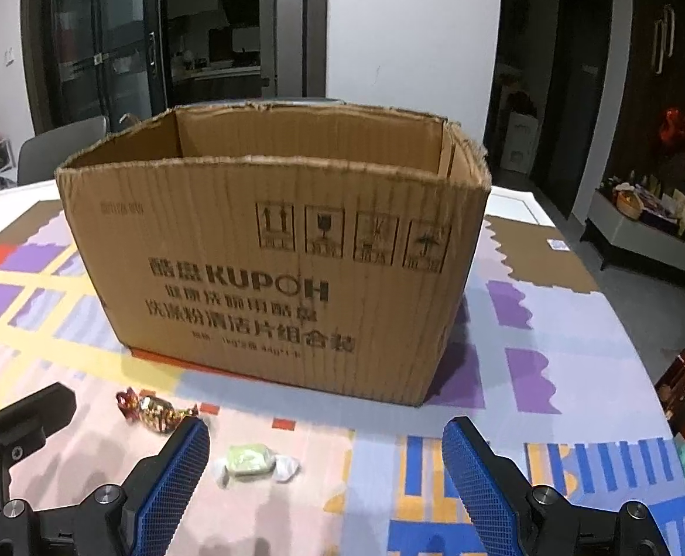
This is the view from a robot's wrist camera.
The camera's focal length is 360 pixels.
Query: From the viewpoint of this shot, is the spot at (78, 262) under 21 centimetres away? Return a boolean.
Result: false
Query: Camera-to-spot at (269, 506) range?
Result: 16.0 centimetres
Query: How far would I have to move to get from the spot at (269, 506) to the spot at (381, 20) in a straight line?
Result: 133.1 centimetres
Query: In this image, which is closer: the spot at (308, 254) or the spot at (423, 106)?
Result: the spot at (308, 254)
Query: the depth at the spot at (381, 20)?
Result: 100.7 centimetres
